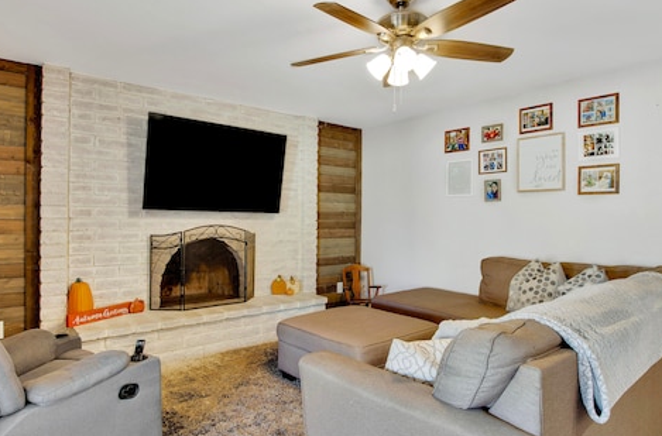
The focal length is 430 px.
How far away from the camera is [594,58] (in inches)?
126

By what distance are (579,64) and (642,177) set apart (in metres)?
0.95

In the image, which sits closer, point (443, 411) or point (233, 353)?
point (443, 411)

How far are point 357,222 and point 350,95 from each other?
189 cm

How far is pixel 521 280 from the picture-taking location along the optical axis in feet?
11.7

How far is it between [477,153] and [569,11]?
6.18 feet

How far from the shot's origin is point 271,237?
455 cm

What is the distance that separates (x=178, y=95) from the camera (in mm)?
3859

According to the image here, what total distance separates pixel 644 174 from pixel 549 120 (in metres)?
0.82

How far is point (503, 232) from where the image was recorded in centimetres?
413

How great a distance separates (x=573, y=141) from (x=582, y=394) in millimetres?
2800

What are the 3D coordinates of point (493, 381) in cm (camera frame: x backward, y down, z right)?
(-127, 48, 47)

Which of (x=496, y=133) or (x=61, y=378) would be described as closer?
(x=61, y=378)

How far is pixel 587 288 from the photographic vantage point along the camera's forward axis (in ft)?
6.48

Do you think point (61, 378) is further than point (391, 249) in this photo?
No

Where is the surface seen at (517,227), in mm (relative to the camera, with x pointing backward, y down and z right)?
(-4035, 92, 1684)

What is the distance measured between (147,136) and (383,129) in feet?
9.13

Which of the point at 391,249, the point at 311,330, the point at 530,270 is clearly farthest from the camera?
the point at 391,249

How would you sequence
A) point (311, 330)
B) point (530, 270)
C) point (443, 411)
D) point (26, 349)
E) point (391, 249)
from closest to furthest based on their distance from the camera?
point (443, 411) < point (26, 349) < point (311, 330) < point (530, 270) < point (391, 249)

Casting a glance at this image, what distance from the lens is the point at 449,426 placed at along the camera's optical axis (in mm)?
1307

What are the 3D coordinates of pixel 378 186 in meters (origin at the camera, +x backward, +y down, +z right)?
(-5.26, -0.38, 0.57)

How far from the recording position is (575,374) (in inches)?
54.4

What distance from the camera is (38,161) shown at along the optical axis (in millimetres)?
3151
